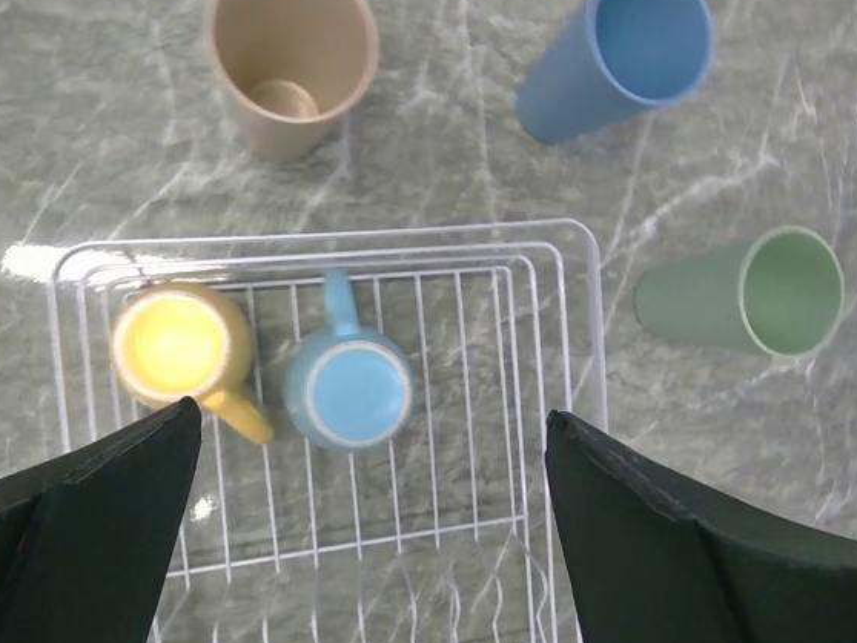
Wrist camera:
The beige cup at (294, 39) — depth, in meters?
Around 0.365 m.
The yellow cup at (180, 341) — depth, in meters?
Around 0.302 m.
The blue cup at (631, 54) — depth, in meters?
Around 0.416 m.
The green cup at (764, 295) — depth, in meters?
Around 0.450 m.
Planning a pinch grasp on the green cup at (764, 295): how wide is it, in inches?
Approximately 2.9 in.
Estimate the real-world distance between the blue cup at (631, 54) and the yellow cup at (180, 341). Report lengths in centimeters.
35.9 cm
